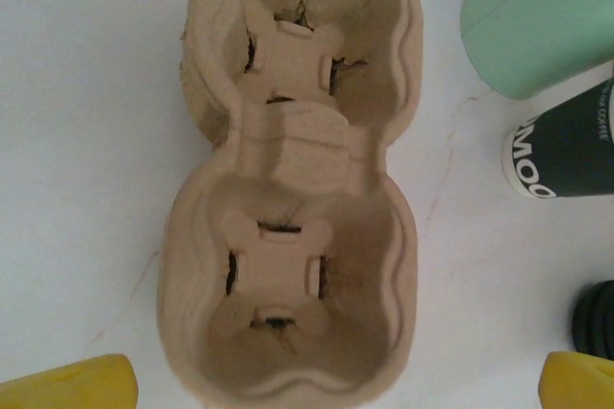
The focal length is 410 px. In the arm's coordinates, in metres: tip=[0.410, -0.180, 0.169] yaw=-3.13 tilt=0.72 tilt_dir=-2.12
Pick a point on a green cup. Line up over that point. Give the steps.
Green cup: at (534, 31)
Going straight down, the gripper lands at: (247, 332)
Offset right in the picture ≈ 0.190 m
Offset up in the picture ≈ 0.189 m
Picture right, in the arm's axes = (cos(yaw), sin(yaw)) = (cos(-3.13), sin(-3.13)) = (-1.000, -0.012)
Picture up, in the arm's axes = (-sin(yaw), cos(yaw)) = (0.012, -1.000)
Move = offset right × picture right + offset up × picture up = 0.190 × (-1.000, -0.012) + 0.189 × (0.012, -1.000) = (-0.188, -0.191) m
Goal = tip + move = (0.410, -0.180) + (-0.188, -0.191) = (0.222, -0.371) m
Length of the move = √((-0.188)² + (-0.191)²) = 0.268 m
Already lined up (within 0.02 m)? 0.268 ≥ 0.02, so no
